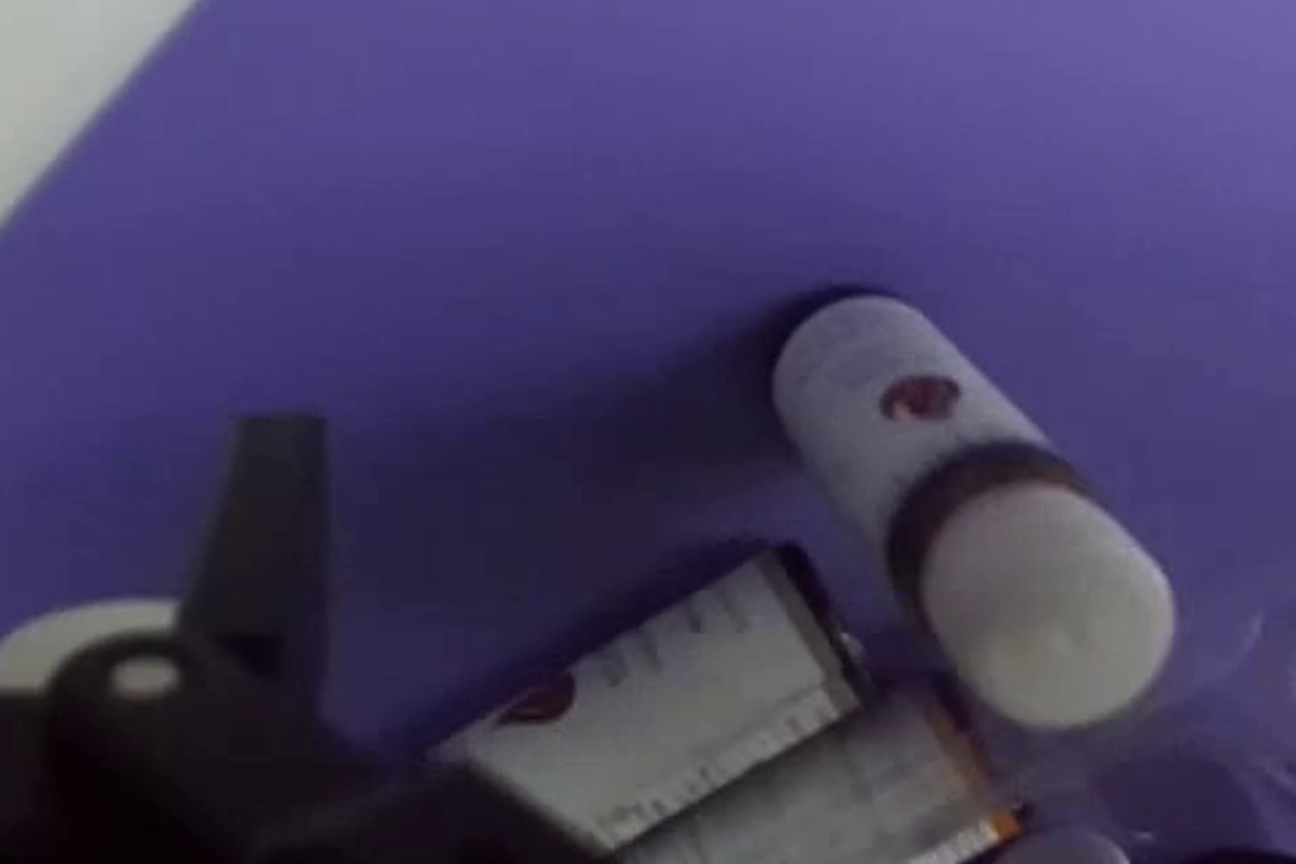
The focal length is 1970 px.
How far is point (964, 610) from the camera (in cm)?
19.7
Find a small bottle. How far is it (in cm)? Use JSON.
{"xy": [1029, 580], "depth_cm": 19.3}
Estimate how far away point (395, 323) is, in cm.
25.7
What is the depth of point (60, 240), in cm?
24.9
